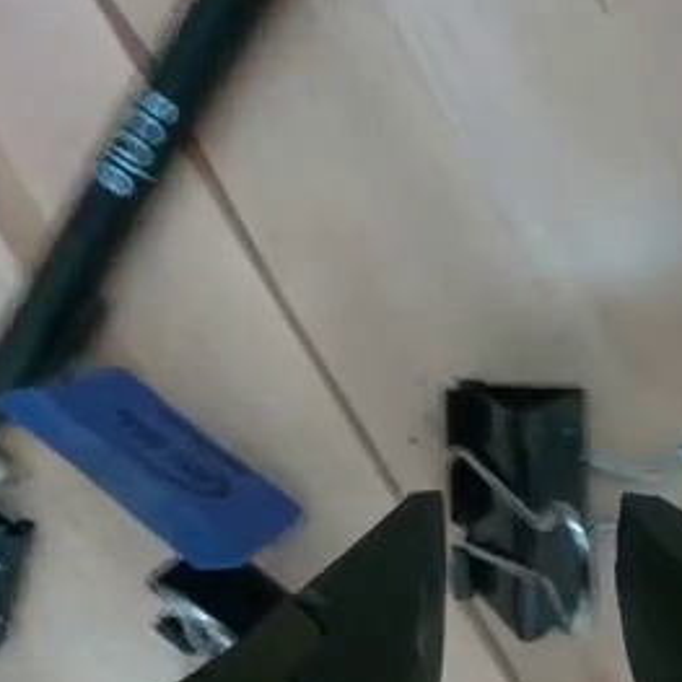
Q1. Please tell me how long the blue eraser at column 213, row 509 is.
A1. 44 millimeters

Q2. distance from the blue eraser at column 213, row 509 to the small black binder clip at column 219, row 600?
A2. 20 millimeters

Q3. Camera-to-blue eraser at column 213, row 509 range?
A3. 132 millimeters

